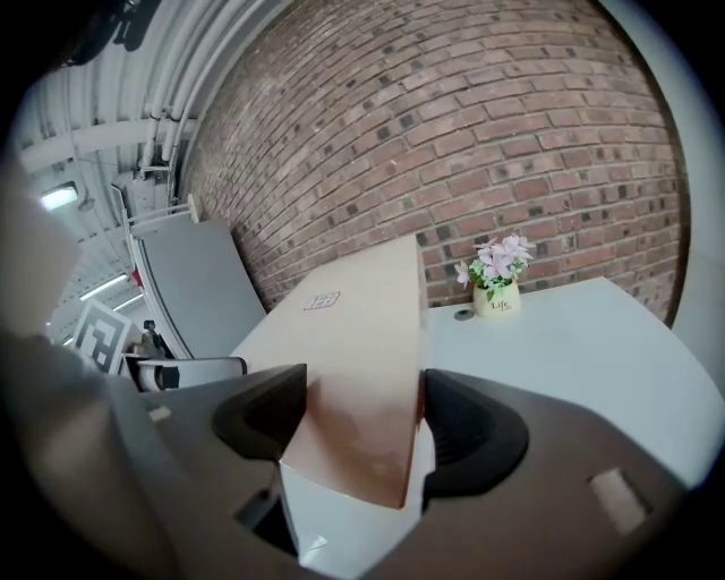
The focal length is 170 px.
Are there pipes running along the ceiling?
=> Yes, there are pipes along the ceiling.
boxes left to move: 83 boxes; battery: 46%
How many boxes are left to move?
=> There are 83 boxes left to move.
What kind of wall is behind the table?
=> It is a brick wall.
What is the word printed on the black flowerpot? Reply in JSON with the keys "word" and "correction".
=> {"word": "Life", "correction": "The flowerpot is pale yellow, not black."}
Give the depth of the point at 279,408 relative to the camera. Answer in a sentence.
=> By my estimate, the point at 279,408 is 6.2 centimeters from the camera.
